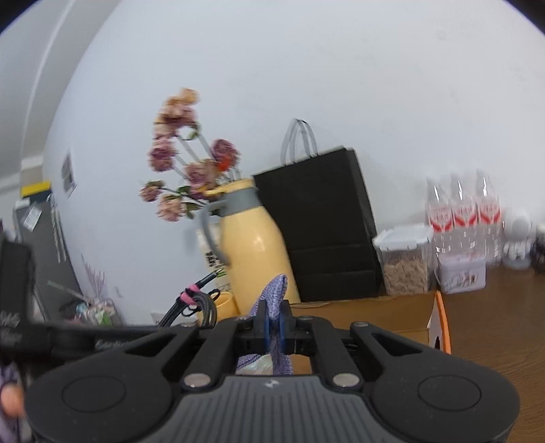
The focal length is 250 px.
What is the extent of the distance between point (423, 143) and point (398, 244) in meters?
0.257

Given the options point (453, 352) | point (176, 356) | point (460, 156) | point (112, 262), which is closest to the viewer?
point (176, 356)

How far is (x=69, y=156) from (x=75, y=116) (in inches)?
13.27

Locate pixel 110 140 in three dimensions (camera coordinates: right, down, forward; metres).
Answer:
(-0.888, -0.577, 1.085)

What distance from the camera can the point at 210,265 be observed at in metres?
0.644

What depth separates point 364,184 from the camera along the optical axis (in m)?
0.574

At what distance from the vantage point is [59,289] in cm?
189.2

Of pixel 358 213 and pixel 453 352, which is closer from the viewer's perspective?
pixel 453 352

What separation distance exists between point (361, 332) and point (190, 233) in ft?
3.018

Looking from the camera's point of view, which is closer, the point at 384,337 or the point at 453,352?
the point at 384,337

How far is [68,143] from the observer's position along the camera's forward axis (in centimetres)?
143.5

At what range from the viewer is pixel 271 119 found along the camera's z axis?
637 mm

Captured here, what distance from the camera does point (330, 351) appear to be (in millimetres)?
70

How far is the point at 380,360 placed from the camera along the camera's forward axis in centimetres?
6.2

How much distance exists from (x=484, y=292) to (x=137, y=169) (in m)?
1.295

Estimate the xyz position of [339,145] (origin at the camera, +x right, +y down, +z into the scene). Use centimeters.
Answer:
(16.2, -24.8, 57.6)

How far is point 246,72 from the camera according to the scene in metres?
0.622

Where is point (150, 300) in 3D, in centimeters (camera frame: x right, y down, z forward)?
(-67.6, 29.7, 126.1)

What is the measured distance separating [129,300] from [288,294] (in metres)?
1.330

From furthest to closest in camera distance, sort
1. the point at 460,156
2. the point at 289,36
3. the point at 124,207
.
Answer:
1. the point at 124,207
2. the point at 289,36
3. the point at 460,156

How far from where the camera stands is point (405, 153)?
50.2 cm

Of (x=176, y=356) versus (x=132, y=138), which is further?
(x=132, y=138)

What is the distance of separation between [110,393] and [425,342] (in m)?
0.399
